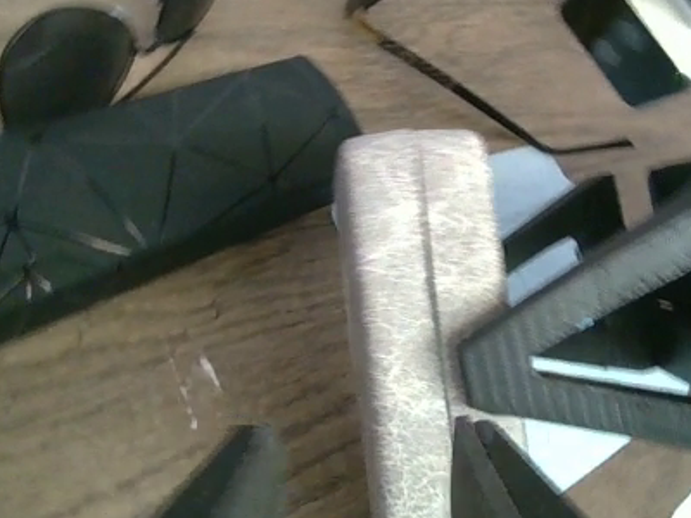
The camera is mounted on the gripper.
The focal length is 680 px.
[INFO] pixel (500, 325) z-depth: 6 in
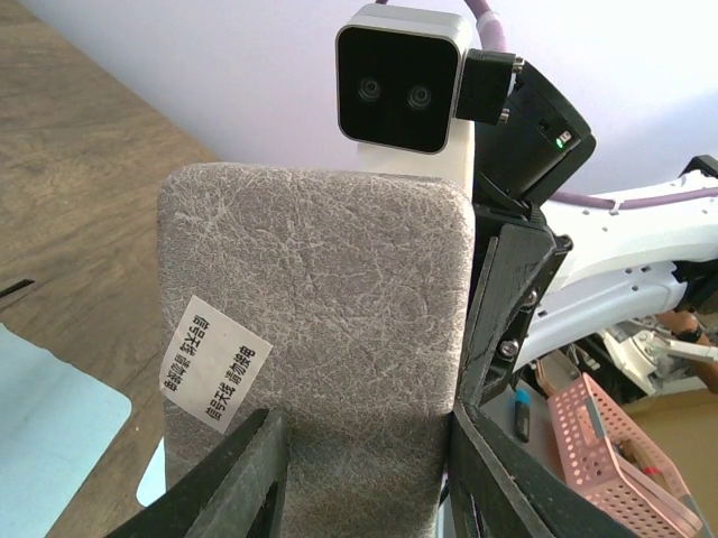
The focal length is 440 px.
[INFO] pixel (321, 350) z-depth: 3 in
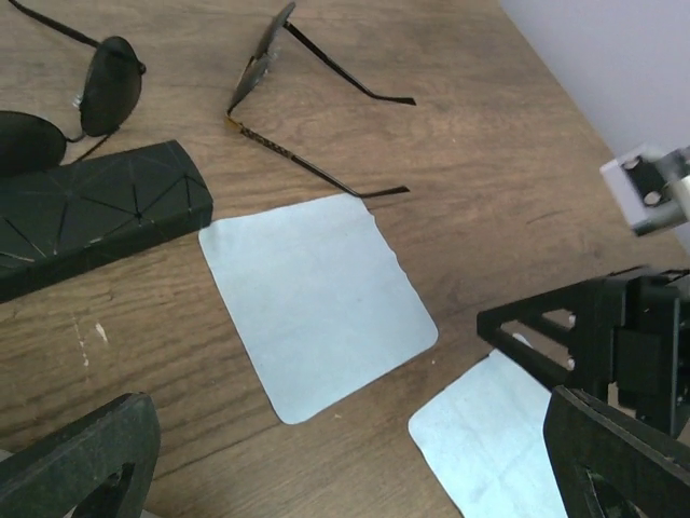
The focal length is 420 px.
[INFO] pixel (15, 203) z-depth: 8 in
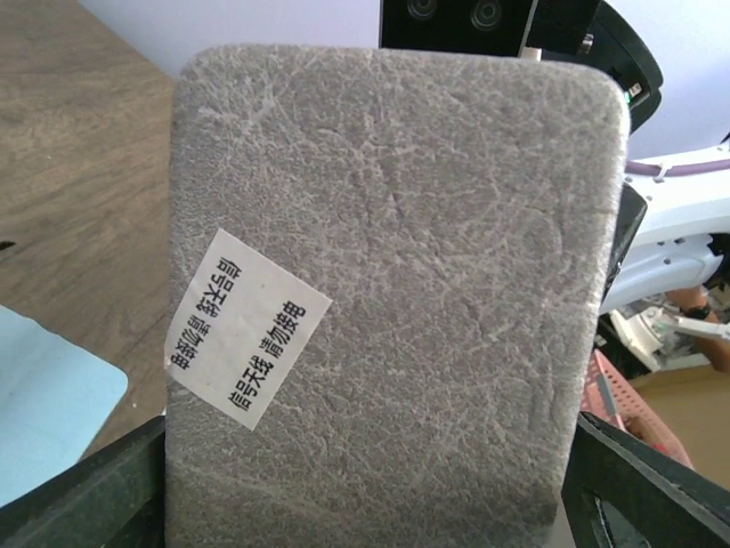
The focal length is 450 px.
[INFO] pixel (78, 308) z-depth: 13 in
